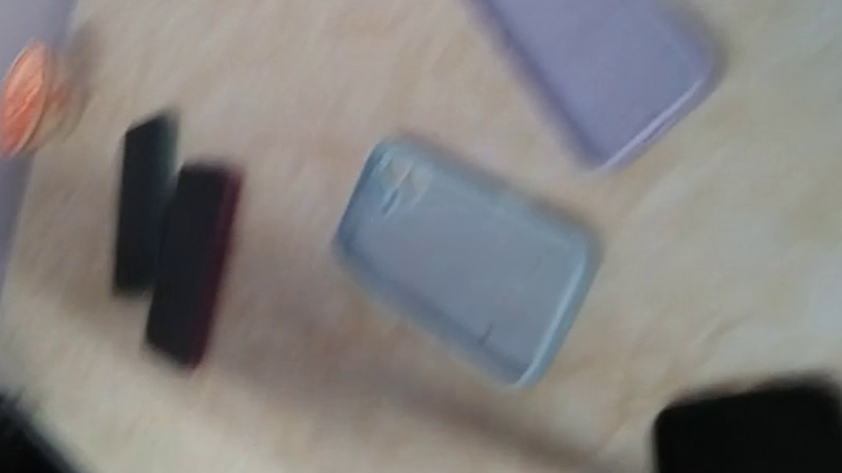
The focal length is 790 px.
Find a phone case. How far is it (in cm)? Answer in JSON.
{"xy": [476, 262], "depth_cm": 37.8}
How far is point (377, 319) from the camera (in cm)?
41.5
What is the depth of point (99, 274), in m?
0.661
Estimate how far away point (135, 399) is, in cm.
57.2
